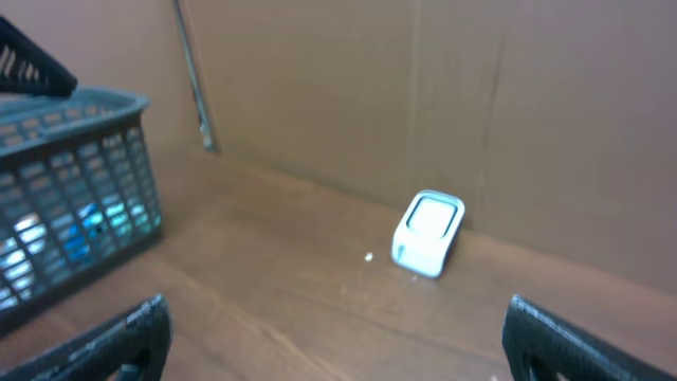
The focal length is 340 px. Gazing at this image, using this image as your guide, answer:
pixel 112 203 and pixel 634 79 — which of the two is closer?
pixel 634 79

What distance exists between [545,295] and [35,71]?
66.2 cm

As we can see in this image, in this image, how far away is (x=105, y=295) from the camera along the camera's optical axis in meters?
0.580

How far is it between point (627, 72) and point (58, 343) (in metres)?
0.876

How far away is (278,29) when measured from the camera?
0.746 m

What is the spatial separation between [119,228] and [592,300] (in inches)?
30.86

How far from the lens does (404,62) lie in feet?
2.006

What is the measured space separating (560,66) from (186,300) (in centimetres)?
67.0

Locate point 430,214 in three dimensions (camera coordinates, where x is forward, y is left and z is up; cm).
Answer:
(59.5, -16.4, -4.4)

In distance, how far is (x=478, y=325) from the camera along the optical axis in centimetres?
48.8

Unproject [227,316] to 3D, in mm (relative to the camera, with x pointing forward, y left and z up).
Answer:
(527, 166, -198)

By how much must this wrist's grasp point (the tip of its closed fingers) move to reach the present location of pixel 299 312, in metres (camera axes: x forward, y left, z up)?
(0.433, 0.054, -0.156)

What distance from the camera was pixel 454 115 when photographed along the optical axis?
1.968 feet

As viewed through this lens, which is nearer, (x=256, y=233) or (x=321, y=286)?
(x=321, y=286)

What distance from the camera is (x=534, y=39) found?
0.482 metres

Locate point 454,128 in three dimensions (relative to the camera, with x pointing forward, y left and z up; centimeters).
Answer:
(61.0, -21.2, 10.7)

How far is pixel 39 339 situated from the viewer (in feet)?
1.679

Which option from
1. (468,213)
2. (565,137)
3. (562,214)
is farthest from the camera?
(468,213)

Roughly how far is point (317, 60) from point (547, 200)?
509 mm

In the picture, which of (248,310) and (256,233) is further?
(256,233)

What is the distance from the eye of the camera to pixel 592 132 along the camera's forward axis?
0.490 metres

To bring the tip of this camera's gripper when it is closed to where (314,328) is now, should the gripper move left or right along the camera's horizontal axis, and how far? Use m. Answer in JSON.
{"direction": "left", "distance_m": 0.030}

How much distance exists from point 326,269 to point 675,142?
52.6 cm

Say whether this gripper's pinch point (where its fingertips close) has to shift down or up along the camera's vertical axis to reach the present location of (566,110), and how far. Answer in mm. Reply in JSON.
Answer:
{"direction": "up", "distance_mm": 149}

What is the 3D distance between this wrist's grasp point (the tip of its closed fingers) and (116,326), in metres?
0.052

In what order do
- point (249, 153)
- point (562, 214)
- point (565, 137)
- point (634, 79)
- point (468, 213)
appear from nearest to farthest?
1. point (634, 79)
2. point (565, 137)
3. point (562, 214)
4. point (468, 213)
5. point (249, 153)

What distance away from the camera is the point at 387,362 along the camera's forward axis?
0.448 meters
